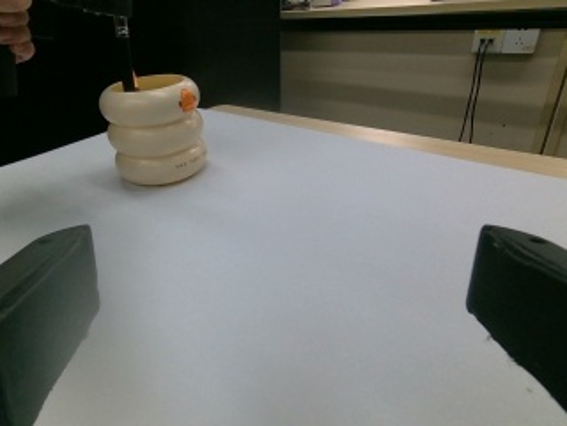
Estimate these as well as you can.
> open gripper how much for the cream ribbed holder?
Options: 0.098m | 0.140m
0.098m
